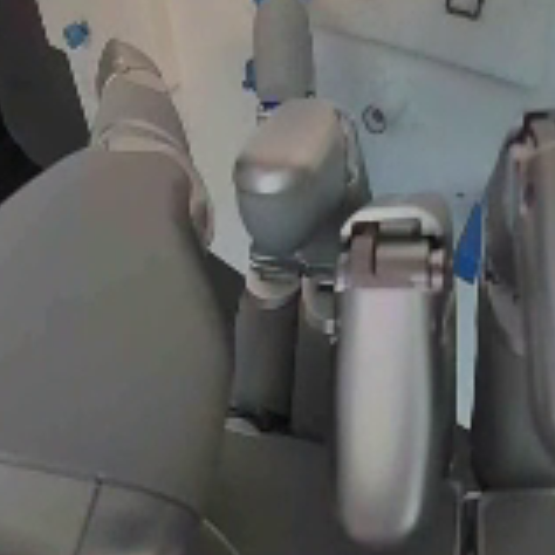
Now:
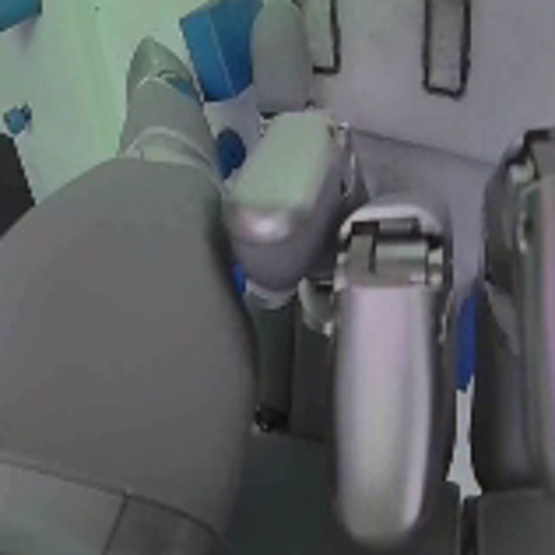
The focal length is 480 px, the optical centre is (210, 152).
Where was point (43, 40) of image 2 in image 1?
out of view
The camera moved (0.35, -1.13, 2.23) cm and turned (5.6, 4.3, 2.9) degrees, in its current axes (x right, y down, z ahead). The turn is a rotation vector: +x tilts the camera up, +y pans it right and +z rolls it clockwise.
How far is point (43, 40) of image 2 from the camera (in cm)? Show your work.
Match in image 1: out of view, so can't triangulate
Estimated depth ≈ 22.9 cm
